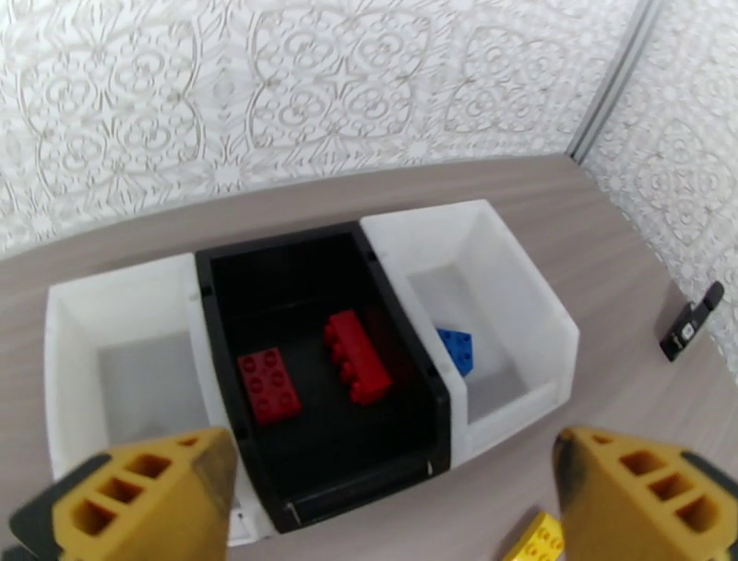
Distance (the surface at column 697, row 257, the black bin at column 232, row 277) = 66 centimeters
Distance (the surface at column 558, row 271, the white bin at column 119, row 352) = 45 centimeters
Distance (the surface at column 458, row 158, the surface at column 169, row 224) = 40 centimeters
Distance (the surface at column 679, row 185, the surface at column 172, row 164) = 72 centimeters
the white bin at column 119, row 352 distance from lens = 24 centimeters
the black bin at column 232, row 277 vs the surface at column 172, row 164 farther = The surface at column 172, row 164
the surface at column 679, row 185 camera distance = 48 centimeters
